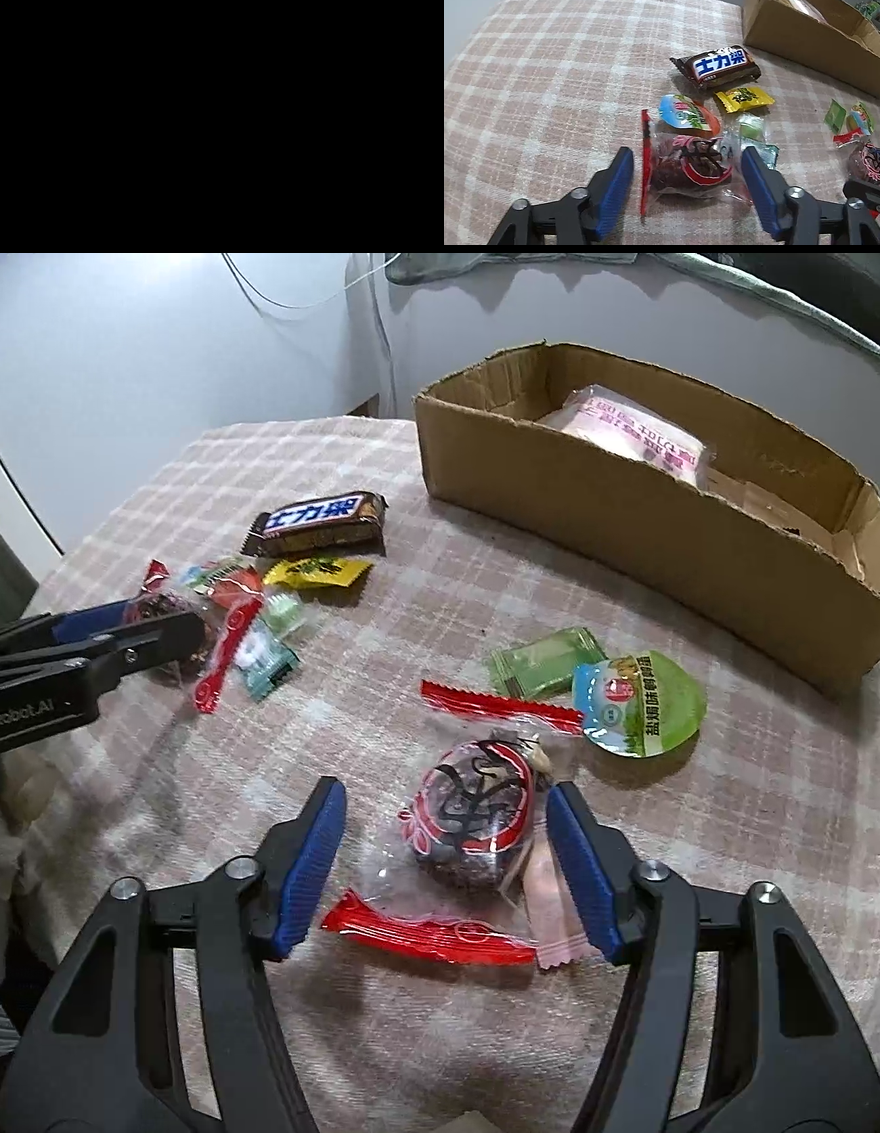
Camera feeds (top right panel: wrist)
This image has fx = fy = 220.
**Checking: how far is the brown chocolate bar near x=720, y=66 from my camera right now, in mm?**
I'd say 170 mm.

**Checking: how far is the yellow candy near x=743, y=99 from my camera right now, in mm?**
I'd say 168 mm.

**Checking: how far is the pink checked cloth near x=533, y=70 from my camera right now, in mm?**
I'd say 152 mm.

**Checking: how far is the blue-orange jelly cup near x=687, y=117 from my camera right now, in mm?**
I'd say 133 mm.

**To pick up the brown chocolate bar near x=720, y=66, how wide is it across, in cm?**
Best guess: 3.0 cm.

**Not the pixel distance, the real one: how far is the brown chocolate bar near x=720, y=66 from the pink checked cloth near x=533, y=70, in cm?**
Around 16.0 cm, point to point.

